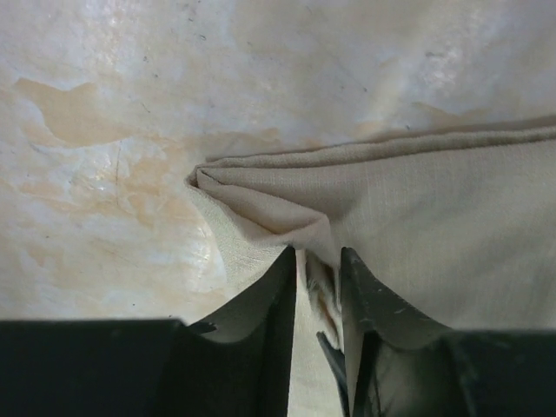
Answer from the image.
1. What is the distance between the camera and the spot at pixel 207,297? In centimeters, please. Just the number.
22.8
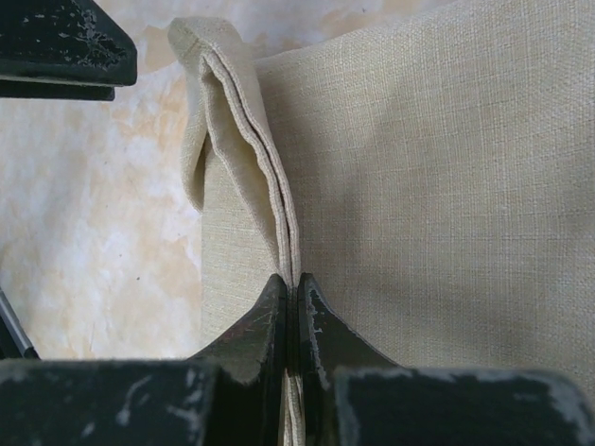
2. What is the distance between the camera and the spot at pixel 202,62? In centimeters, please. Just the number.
14.3
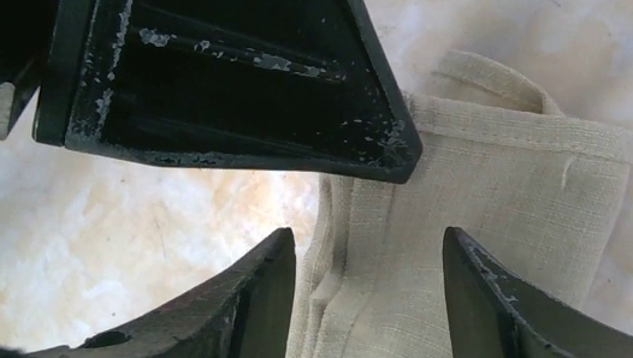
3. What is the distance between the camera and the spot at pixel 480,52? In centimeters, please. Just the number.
19.8
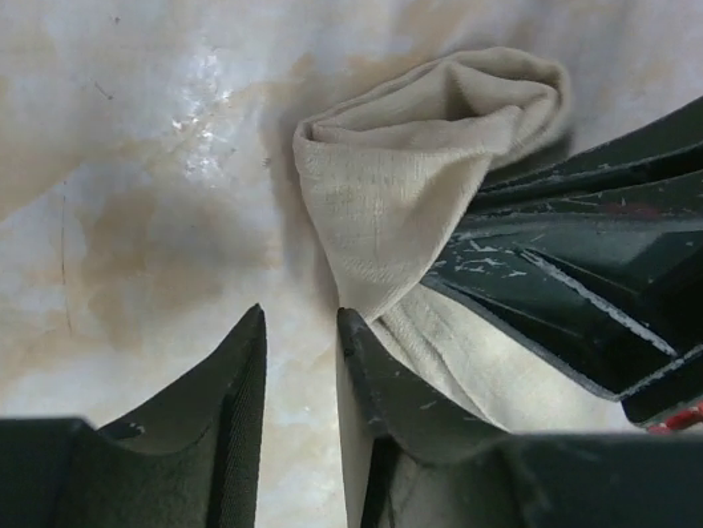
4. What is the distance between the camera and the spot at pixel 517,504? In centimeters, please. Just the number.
3.9
